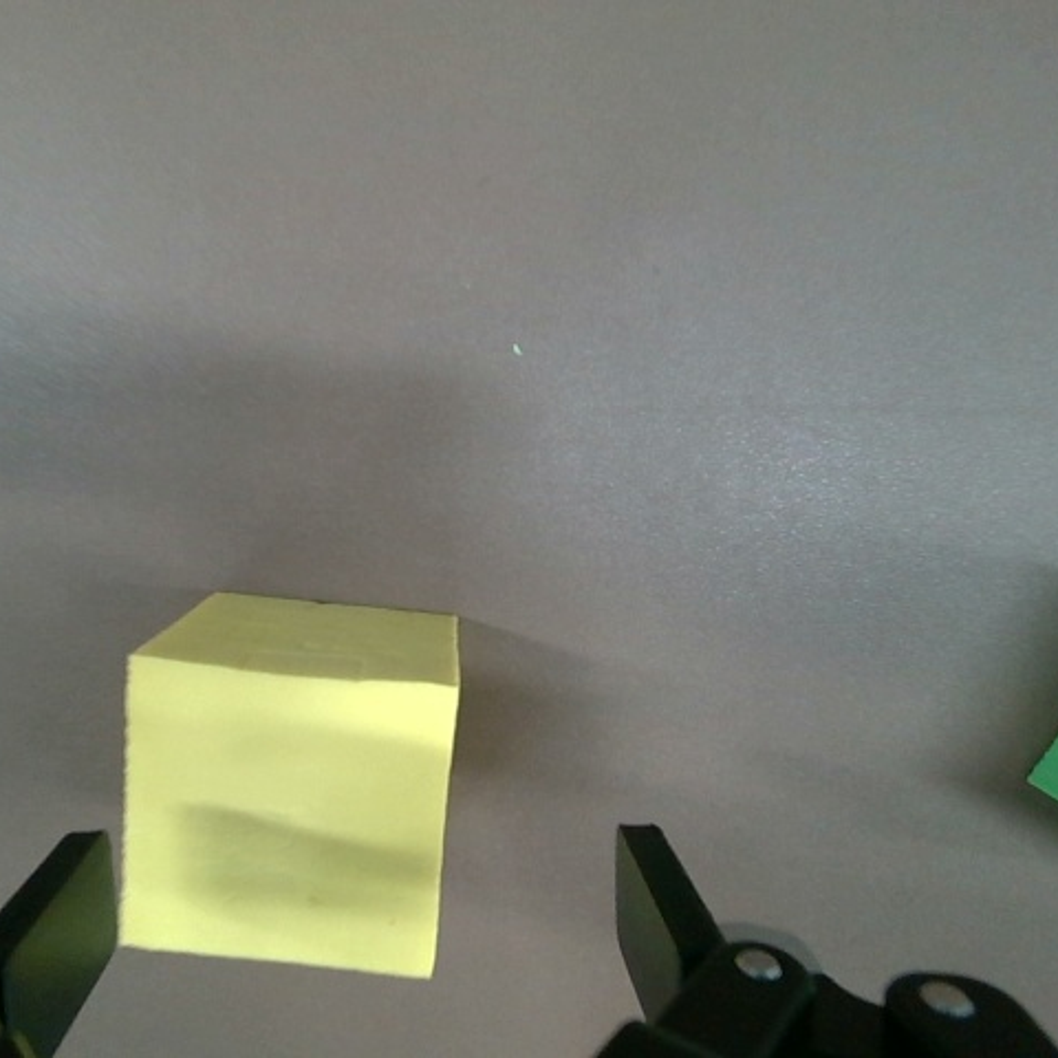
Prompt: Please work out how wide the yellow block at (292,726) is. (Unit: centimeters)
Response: 6.0cm

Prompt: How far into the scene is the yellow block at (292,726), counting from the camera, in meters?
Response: 0.159m

